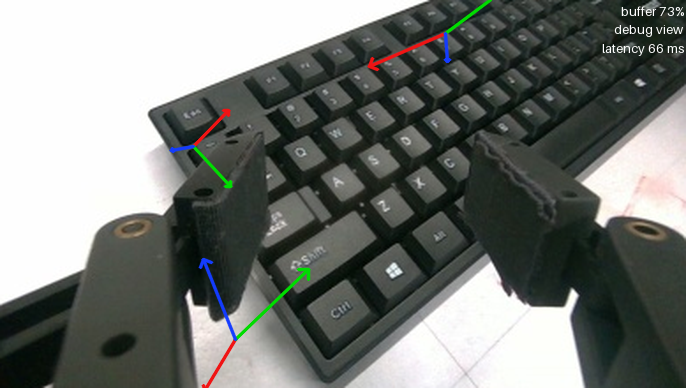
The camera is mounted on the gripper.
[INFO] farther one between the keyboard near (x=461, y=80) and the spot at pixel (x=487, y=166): The keyboard near (x=461, y=80)
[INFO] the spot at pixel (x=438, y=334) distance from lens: 14.5 cm
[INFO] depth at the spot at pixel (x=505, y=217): 9.2 cm
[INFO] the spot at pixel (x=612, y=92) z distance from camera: 20.4 cm
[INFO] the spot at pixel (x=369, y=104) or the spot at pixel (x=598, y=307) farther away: The spot at pixel (x=369, y=104)
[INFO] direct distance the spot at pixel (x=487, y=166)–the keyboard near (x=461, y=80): 10.3 cm
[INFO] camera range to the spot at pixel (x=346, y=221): 14.2 cm
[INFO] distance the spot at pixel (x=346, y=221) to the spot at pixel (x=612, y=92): 16.9 cm
